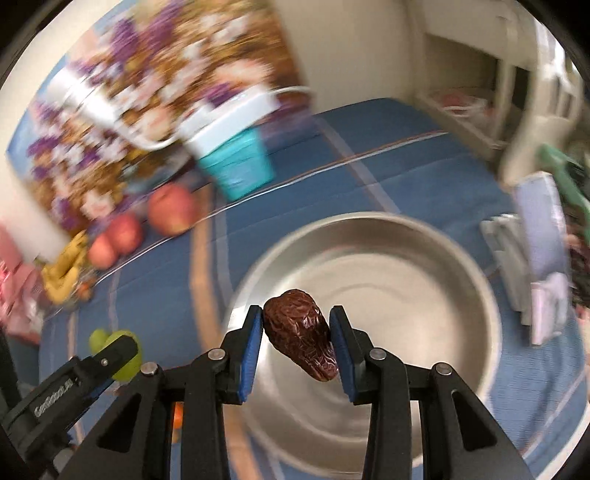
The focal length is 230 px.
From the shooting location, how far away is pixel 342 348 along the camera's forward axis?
0.084 meters

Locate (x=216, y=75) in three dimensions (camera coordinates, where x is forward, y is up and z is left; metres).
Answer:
(0.227, 0.246, 0.107)

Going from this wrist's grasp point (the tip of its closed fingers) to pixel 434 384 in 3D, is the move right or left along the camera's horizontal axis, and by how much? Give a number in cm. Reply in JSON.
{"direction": "right", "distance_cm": 4.6}

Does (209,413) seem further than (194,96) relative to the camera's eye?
No

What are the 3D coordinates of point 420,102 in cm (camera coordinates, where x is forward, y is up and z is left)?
(33.6, 31.4, -26.4)

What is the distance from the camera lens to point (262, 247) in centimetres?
24.5

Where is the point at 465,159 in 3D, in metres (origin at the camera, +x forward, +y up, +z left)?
(0.233, 0.134, -0.245)

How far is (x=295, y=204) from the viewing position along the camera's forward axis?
266mm

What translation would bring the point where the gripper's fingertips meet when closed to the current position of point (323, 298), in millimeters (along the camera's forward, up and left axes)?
(76, -5, -26)

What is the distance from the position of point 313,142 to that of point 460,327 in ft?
1.031

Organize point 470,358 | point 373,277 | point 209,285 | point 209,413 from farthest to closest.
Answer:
point 209,285, point 373,277, point 470,358, point 209,413

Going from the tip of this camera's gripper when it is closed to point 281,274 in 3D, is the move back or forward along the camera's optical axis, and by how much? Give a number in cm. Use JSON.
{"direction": "forward", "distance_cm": 8.3}

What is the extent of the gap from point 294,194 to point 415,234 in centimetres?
15.5

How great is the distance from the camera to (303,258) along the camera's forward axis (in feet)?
0.701

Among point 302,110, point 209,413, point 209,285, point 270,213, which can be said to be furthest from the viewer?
point 302,110

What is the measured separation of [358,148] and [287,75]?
0.497ft

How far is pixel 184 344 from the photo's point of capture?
218 mm

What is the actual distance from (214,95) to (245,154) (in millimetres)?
117

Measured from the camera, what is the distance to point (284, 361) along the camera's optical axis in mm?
187

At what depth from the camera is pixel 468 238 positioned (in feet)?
0.612

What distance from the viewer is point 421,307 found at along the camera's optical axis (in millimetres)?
174

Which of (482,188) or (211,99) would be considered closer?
(482,188)

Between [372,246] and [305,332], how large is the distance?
0.430ft

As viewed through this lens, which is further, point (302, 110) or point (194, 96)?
point (302, 110)

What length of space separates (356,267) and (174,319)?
21.4cm

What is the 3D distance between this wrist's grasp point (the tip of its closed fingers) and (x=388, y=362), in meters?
0.069

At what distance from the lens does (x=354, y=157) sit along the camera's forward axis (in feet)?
0.930
